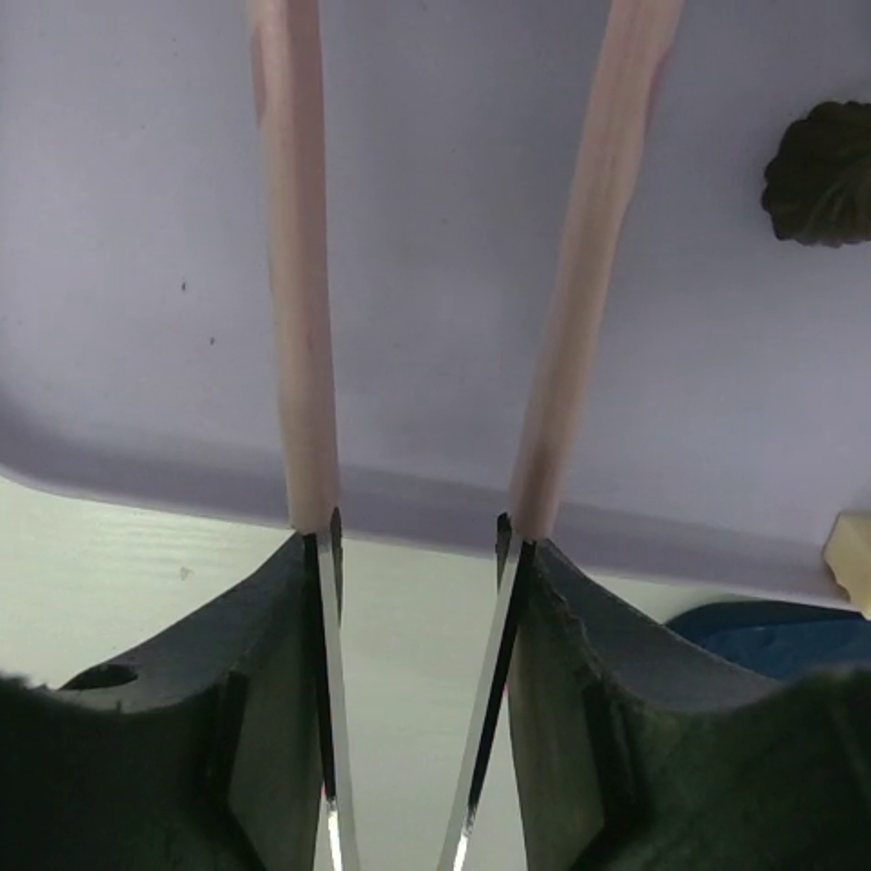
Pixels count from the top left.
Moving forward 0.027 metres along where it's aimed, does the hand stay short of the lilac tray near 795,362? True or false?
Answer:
True
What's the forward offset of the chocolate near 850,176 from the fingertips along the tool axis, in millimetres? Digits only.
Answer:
49
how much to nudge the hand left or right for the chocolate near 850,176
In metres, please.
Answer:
right 0.081
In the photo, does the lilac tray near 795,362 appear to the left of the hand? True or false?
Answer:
False
